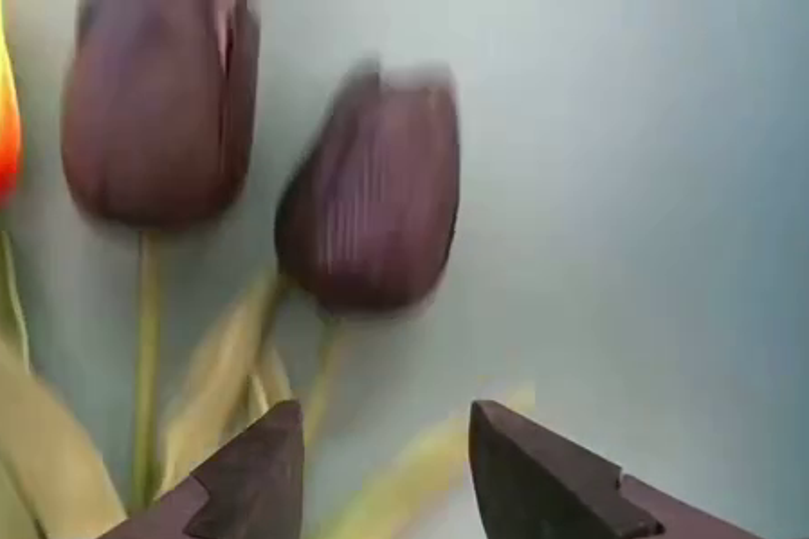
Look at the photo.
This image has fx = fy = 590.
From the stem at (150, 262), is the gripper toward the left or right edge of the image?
right
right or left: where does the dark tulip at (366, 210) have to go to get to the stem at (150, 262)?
left
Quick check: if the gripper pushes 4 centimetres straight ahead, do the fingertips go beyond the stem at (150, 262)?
yes
